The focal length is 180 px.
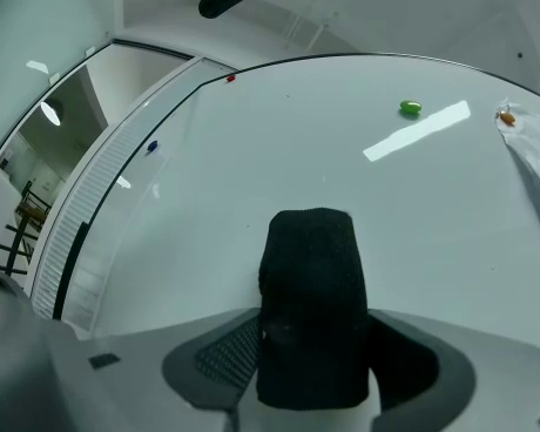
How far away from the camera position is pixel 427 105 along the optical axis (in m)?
0.173

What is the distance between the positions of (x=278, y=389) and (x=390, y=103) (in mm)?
331

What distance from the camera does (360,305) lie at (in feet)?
0.273

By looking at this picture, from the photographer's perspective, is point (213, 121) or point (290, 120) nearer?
point (290, 120)

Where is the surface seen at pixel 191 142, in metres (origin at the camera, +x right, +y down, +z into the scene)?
(-0.145, -0.133, 0.316)

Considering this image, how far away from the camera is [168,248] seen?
0.632 ft

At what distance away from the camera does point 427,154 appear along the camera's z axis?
135mm

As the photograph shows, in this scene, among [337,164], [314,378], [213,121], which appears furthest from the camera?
[213,121]

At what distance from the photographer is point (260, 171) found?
200mm

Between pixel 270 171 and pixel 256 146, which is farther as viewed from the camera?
pixel 256 146

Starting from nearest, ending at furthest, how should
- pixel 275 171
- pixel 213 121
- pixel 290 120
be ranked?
pixel 275 171, pixel 290 120, pixel 213 121

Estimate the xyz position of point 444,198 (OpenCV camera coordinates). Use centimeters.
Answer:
(14.6, -1.7, 10.8)

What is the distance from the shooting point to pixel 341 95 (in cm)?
24.1

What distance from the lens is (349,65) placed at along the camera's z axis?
0.316 m

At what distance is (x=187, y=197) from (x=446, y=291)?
278 mm

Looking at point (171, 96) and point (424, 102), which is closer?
point (424, 102)

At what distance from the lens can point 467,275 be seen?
7.5 cm

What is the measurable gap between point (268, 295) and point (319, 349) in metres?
0.043

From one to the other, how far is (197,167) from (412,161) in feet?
0.889

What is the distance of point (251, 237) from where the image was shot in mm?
158

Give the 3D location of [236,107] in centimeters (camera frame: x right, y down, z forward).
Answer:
(-7.3, -21.6, 33.6)

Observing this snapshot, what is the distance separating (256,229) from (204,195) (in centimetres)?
9.3

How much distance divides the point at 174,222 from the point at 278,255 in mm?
159
